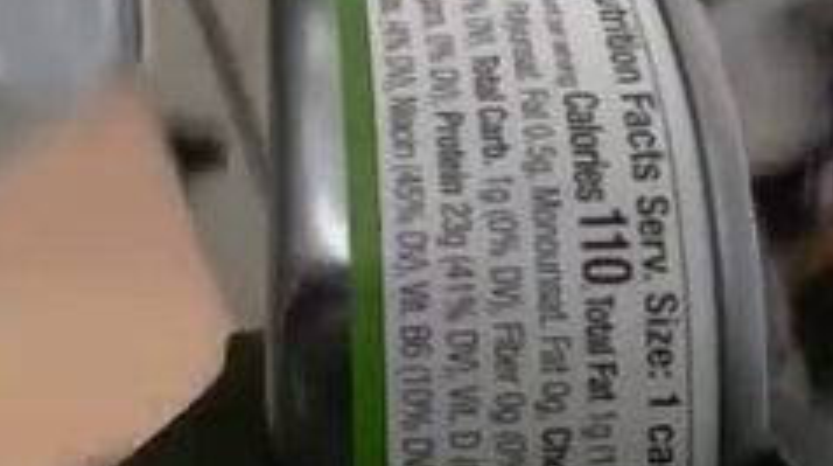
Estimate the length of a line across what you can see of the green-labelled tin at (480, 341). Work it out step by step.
Physical span ≈ 3.6 cm
Edge pixels: (271, 341), (764, 341)
Span in pixels = 764 - 271 = 493 px
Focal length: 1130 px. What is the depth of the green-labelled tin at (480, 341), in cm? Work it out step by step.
Distance = focal length × physical span / span in pixels = 1130 × 3.6 / 493 = 8.3 cm
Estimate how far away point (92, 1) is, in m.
0.258
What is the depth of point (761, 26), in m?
4.777
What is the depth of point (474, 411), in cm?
8.0
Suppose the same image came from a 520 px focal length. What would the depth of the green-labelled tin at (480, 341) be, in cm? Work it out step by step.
Distance = focal length × physical span / span in pixels = 520 × 3.6 / 493 = 3.8 cm
